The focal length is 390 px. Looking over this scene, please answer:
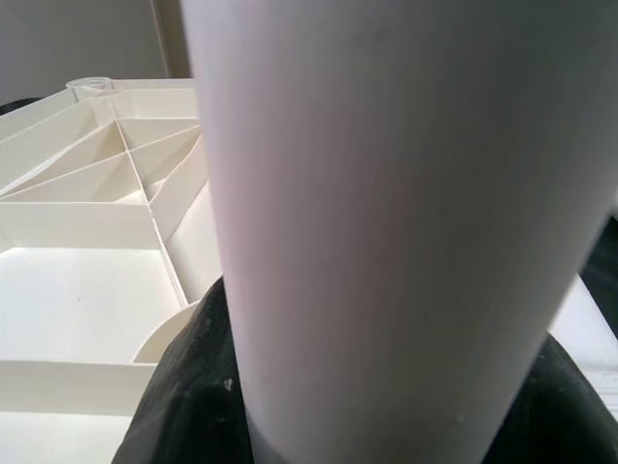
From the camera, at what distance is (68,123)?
0.388 m

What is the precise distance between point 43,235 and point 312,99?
24.8cm

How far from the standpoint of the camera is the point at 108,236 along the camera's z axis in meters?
0.229

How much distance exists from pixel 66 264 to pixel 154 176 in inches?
3.96

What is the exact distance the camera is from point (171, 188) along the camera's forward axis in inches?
10.41

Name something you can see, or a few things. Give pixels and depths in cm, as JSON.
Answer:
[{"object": "tube", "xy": [386, 222], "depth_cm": 4.6}]

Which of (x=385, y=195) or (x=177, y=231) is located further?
(x=177, y=231)

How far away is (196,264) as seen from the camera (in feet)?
0.721

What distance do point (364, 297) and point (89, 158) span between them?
33.7cm

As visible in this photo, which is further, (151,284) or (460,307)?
(151,284)

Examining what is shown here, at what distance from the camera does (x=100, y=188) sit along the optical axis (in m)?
0.277

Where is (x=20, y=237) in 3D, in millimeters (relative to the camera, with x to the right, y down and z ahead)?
(-174, 8, 234)

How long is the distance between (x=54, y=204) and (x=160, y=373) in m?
0.227

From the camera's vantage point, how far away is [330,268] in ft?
0.164

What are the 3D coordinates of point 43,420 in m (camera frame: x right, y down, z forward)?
(-0.095, 0.070, 0.138)

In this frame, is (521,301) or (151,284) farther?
(151,284)

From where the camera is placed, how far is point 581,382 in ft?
0.201

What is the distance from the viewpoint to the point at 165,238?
23.8 centimetres
